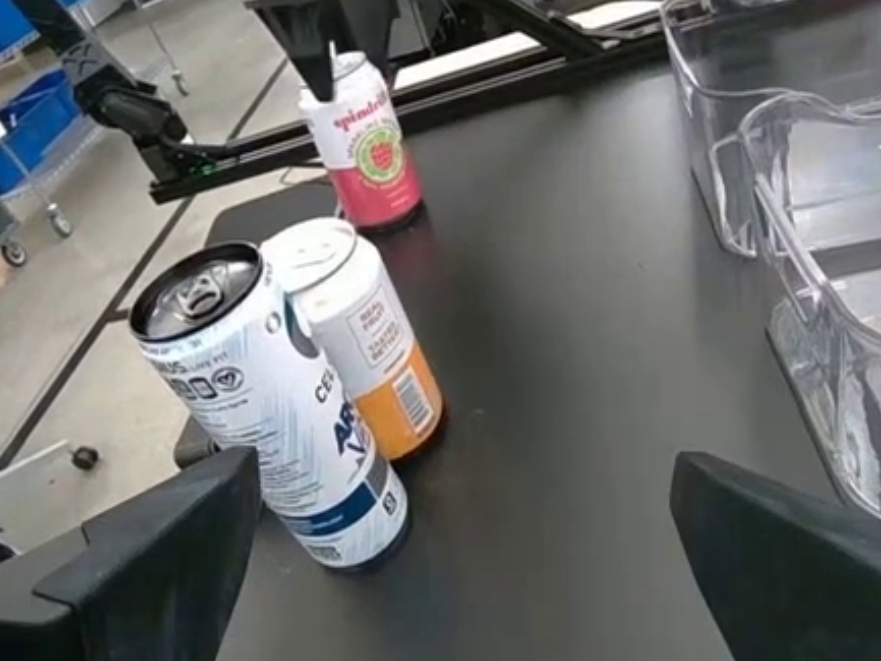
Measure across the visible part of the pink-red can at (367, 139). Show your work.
Physical size ≈ 6.7 cm
Opposite edges: (321, 159), (400, 126)
Apparent size = √((400 − 321)² + (159 − 126)²) = 86 px
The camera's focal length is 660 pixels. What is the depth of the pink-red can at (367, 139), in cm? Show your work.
Depth = focal length × physical size / apparent size = 660 × 6.7 / 86 = 51.4 cm
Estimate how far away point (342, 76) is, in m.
0.49
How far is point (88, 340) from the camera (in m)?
2.63
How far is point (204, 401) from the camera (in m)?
0.25
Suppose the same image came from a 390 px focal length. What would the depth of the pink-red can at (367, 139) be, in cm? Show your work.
Depth = focal length × physical size / apparent size = 390 × 6.7 / 86 = 30.4 cm
